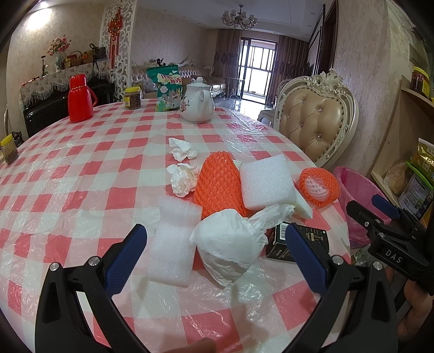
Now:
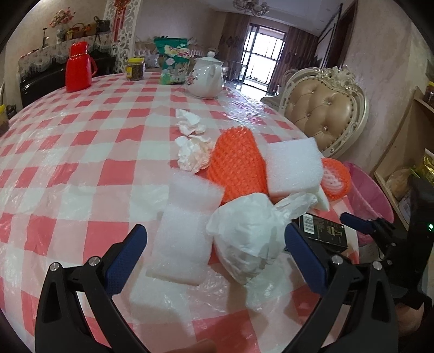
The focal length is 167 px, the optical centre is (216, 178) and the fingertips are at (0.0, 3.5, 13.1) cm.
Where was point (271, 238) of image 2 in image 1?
[241, 245]
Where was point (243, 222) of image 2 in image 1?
[215, 233]
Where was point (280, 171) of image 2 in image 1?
[253, 188]
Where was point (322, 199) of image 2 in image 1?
[304, 208]
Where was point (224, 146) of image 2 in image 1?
[205, 171]
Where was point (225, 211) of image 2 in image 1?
[202, 225]
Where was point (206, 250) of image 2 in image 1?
[190, 257]
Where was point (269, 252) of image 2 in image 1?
[240, 257]
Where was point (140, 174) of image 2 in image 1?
[140, 199]
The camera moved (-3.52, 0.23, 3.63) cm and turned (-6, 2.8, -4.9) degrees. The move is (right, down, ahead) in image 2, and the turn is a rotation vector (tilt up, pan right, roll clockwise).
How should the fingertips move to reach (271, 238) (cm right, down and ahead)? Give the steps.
In image 1: (241, 245)
Lens distortion: too large to triangulate
Depth ≈ 13.0 cm
Right of the camera ≈ 4.7 cm
Down from the camera ≈ 5.1 cm
Offset = (right, down, depth) - fingertips = (4.7, 5.1, 13.0) - (0.0, 3.5, 13.1) = (4.7, 1.6, -0.1) cm
Between the fingers? maybe
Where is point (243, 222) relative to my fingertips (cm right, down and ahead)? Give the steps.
In image 1: (215, 233)
Lens distortion: small
With the camera's turn undone = (215, 233) rotated by (6, -2.8, 4.9) degrees = (203, 214)
Parallax in x = 203 - 243 = -40 px
Pixels from centre = 203 - 216 = -13 px
Depth = (focal length * move right - pixels from centre * move ahead) / parallax = (167 * (-3.52) - (-13) * 3.63) / (-40) = (-587.84 - (-47.19)) / (-40) = -540.65 / (-40) = 13.5 cm
Right of the camera ≈ 2.3 cm
Down from the camera ≈ 3.7 cm
Offset = (right, down, depth) - fingertips = (2.3, 3.7, 13.5) - (0.0, 3.5, 13.1) = (2.3, 0.2, 0.4) cm
Between the fingers? maybe
